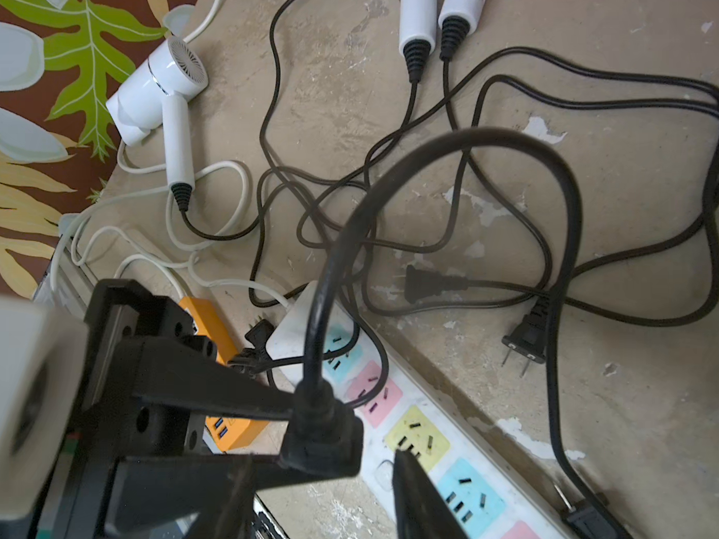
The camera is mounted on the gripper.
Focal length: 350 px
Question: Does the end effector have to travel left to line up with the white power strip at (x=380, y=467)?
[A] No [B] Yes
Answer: A

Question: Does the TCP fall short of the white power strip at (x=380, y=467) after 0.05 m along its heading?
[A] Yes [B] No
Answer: A

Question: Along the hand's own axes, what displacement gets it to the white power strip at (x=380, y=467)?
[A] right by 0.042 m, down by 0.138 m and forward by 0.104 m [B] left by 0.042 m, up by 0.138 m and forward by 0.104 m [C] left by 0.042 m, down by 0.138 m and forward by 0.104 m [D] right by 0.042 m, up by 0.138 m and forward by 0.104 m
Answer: A

